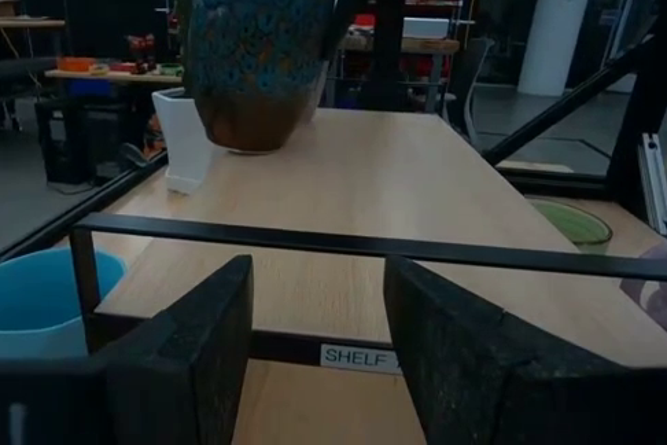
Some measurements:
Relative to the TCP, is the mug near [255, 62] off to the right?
No.
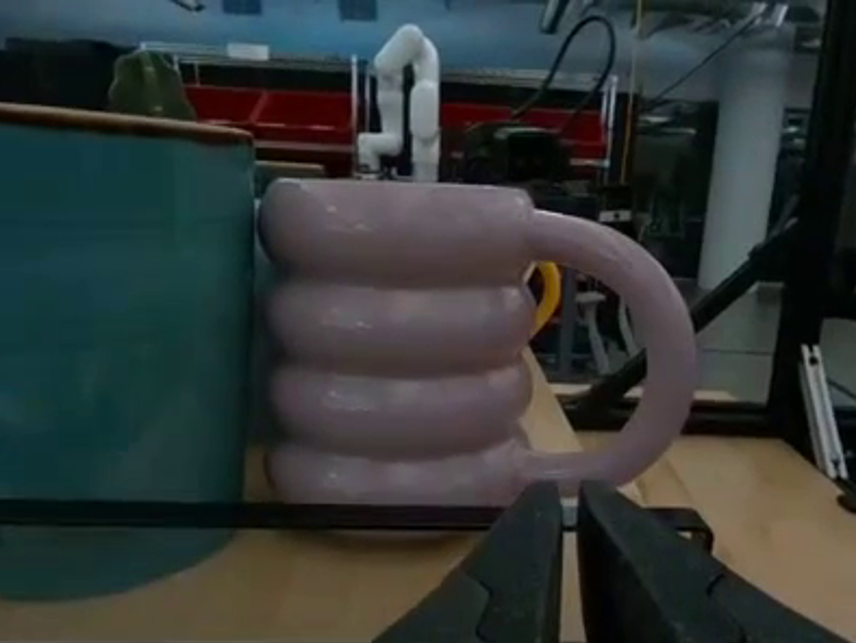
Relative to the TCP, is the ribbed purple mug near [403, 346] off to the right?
No.
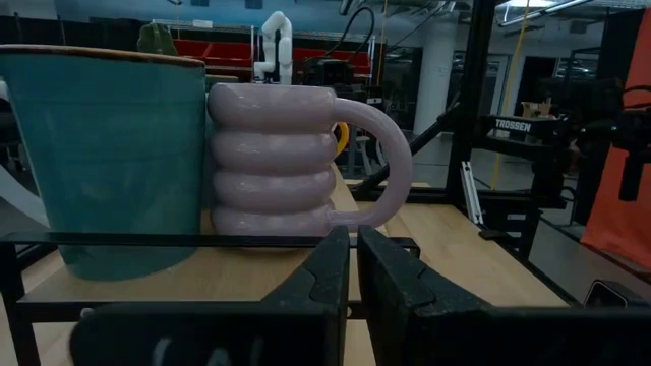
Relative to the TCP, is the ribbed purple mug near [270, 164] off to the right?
No.
